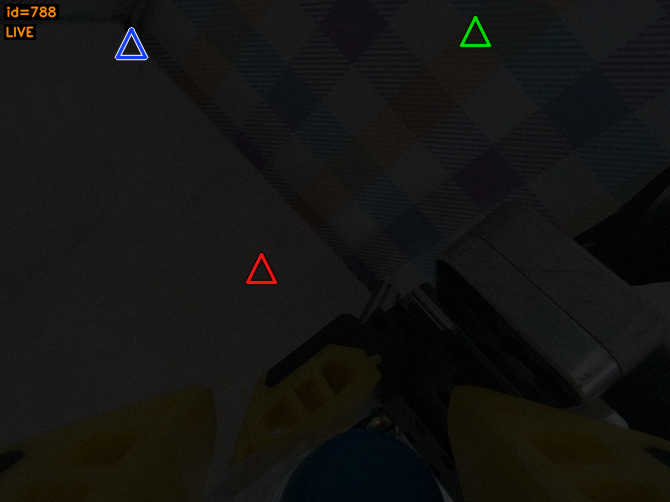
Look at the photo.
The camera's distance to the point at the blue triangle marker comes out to 75.0 cm.
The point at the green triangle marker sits 62.3 cm from the camera.
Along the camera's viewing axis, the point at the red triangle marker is 67.2 cm out.
